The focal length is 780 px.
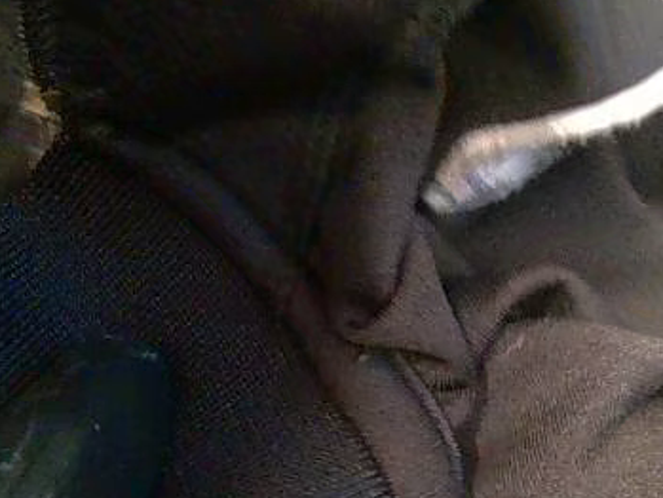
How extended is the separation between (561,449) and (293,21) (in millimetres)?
60

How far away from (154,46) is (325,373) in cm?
4.6

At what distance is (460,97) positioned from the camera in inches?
3.87

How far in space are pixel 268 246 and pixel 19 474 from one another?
0.153 ft

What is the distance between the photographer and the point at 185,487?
93mm

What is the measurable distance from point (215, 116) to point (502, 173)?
40 millimetres

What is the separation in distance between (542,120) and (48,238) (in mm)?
65

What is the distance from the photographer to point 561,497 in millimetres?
93

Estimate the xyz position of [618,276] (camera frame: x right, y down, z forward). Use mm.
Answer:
(43, 4, 116)

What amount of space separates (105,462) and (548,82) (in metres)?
0.07

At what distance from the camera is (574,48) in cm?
9.2

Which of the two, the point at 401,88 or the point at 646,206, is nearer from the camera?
the point at 401,88

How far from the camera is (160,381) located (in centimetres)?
9.3

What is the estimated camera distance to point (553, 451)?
9.6 centimetres

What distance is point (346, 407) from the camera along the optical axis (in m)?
0.10

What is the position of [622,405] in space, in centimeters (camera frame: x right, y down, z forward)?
(3.6, 2.0, 9.5)

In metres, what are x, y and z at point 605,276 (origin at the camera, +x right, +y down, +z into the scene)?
(0.041, 0.004, 0.115)

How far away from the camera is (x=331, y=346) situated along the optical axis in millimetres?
101

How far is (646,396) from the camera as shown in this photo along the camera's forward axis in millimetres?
96
